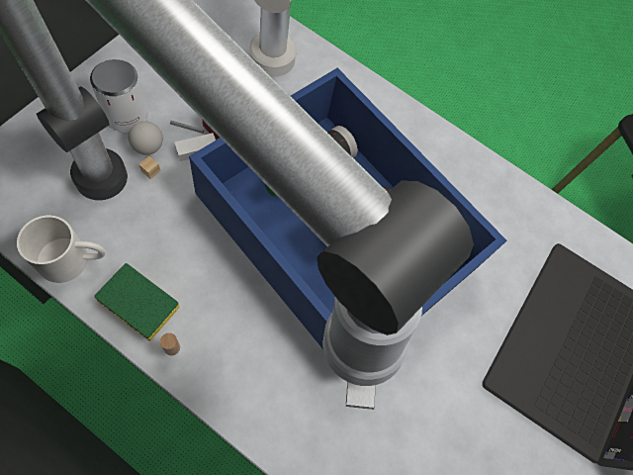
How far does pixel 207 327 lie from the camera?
2.797 feet

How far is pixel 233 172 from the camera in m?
0.948

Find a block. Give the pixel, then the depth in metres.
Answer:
(192, 145), 0.954 metres

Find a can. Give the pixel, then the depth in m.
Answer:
[119,94], 0.876 m

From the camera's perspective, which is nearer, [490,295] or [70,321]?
[490,295]

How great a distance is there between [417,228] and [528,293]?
705 mm

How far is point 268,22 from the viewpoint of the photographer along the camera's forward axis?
0.957 m

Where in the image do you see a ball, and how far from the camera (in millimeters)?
(145, 138), 913 millimeters

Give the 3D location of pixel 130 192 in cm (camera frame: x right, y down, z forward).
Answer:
(-31.4, -7.6, 92.7)

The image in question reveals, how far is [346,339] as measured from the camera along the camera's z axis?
0.402m

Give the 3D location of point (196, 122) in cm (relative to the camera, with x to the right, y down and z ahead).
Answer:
(-21.8, -20.9, 99.8)

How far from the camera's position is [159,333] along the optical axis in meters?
0.840

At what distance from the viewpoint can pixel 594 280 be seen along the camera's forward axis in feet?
3.121

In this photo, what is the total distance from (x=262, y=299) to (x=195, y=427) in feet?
2.838

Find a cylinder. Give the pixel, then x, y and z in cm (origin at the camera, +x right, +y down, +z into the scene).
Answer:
(170, 343), at (-20.9, 15.3, 79.1)

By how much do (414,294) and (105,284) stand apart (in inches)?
25.56

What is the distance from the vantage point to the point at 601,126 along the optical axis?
86.71 inches

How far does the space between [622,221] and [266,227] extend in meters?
1.641

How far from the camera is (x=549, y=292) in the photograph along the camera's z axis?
0.933 meters

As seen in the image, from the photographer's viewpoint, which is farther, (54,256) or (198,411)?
(54,256)

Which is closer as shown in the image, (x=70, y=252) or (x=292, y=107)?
(x=292, y=107)
